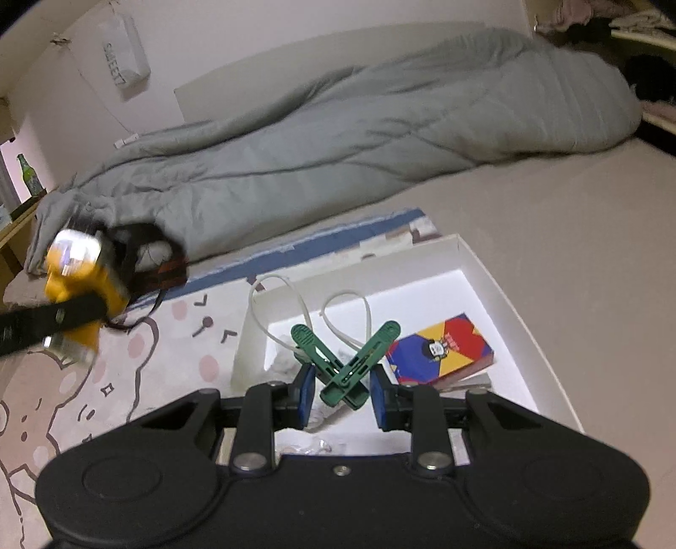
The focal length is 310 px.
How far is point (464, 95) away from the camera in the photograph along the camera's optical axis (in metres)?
0.57

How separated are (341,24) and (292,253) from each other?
874 millimetres

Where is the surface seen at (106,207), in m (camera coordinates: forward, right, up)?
(0.591, -0.589, 0.213)

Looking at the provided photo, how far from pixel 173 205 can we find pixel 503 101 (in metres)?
0.78

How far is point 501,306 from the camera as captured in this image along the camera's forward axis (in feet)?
0.89

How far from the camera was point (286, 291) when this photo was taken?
1.236 ft

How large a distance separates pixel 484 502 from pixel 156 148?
98.0 cm

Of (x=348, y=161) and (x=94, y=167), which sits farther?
(x=94, y=167)

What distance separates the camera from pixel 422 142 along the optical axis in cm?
56.4

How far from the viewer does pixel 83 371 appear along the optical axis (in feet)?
1.36

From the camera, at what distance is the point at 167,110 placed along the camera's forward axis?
0.85 metres

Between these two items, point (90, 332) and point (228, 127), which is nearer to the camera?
point (90, 332)

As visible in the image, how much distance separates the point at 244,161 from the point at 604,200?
723 mm

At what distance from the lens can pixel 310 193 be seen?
57.6 centimetres

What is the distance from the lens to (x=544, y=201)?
0.46m

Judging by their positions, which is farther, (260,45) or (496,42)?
(260,45)

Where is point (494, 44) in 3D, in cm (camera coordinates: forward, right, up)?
(66.8, 46.3, 77.5)

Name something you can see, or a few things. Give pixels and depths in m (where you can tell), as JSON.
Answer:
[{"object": "white cord", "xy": [292, 313]}, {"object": "green clothespin", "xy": [347, 363]}, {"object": "colorful card box", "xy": [440, 353], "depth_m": 0.273}, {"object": "bare sheet", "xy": [571, 220], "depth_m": 0.404}, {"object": "white box", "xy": [504, 321], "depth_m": 0.271}, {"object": "cartoon blanket", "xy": [127, 380], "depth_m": 0.384}]
